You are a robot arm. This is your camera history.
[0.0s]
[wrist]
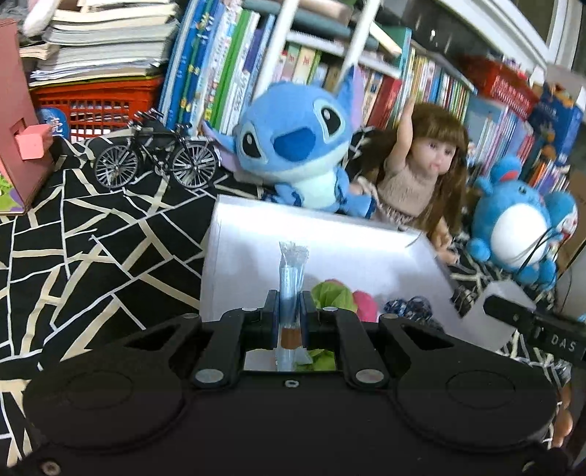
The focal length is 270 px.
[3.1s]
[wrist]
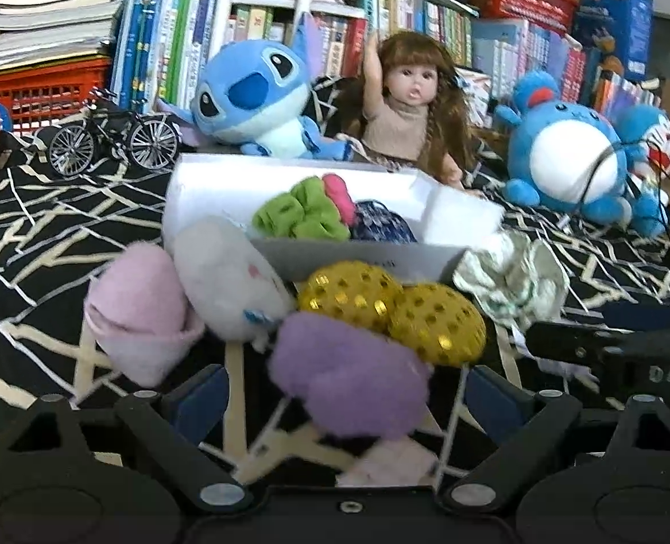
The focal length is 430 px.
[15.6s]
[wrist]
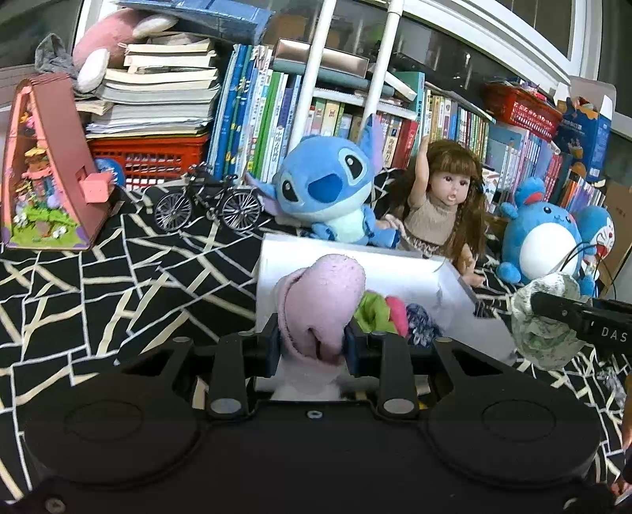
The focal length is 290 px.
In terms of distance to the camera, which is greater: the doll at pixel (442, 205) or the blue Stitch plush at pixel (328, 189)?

the doll

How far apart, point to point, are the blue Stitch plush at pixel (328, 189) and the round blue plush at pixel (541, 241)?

approximately 0.435 meters

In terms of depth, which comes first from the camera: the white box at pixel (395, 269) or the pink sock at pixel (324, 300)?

the pink sock

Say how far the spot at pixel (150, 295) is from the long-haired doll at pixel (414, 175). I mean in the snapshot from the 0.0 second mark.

approximately 0.383 meters

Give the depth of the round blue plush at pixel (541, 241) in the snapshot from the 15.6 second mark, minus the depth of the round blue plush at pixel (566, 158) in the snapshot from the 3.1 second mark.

-0.098 meters

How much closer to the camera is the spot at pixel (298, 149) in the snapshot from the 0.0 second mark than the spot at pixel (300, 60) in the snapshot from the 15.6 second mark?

0.122 meters

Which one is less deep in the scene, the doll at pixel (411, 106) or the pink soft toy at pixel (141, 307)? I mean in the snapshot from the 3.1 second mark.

the pink soft toy

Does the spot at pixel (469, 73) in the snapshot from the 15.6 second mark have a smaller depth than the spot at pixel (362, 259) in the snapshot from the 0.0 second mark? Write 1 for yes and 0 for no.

0

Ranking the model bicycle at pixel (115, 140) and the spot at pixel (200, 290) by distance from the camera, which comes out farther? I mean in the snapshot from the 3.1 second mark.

the model bicycle at pixel (115, 140)

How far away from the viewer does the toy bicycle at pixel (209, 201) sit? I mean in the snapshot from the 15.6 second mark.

approximately 0.440 meters

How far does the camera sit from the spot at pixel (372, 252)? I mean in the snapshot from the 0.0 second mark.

approximately 0.350 meters

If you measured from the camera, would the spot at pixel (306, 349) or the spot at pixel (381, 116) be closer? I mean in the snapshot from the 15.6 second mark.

the spot at pixel (306, 349)

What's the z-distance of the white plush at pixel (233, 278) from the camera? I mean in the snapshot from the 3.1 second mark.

approximately 0.204 meters

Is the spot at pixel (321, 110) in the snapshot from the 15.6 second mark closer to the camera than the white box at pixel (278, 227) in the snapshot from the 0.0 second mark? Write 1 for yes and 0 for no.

0

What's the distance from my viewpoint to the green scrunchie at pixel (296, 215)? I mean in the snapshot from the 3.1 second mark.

approximately 0.318 meters

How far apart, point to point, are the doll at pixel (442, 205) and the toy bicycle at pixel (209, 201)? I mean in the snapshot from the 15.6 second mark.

approximately 0.381 meters

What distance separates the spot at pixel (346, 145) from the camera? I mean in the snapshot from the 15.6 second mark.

approximately 0.398 meters

